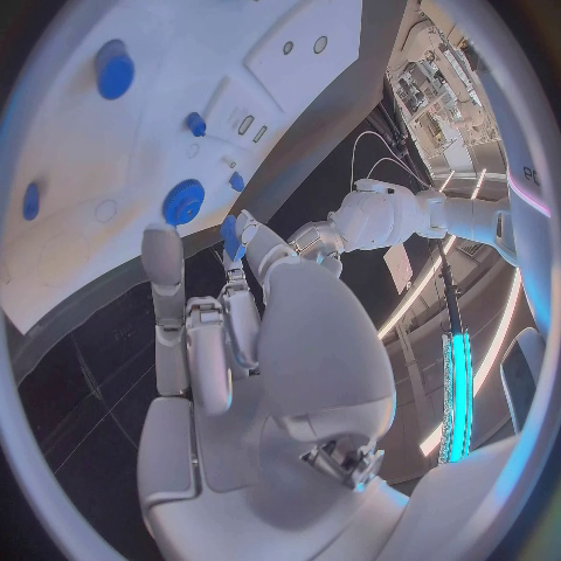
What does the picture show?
A robotic hand holds a small blue piece beside a white board with blue parts on it.
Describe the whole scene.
A pale robotic hand reaches towards a white board that has several blue parts on it, including a toothed gear. Another robot arm is visible to the right, near a bright cyan light. The floor below is dark, and a cluttered area can be seen in the background at the top right.
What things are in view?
Robotic hand, white board, blue parts, another robot arm, cyan light
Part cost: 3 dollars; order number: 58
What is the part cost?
3 dollars
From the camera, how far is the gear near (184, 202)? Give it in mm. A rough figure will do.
~171 millimeters
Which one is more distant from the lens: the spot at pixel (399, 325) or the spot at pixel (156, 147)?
the spot at pixel (399, 325)
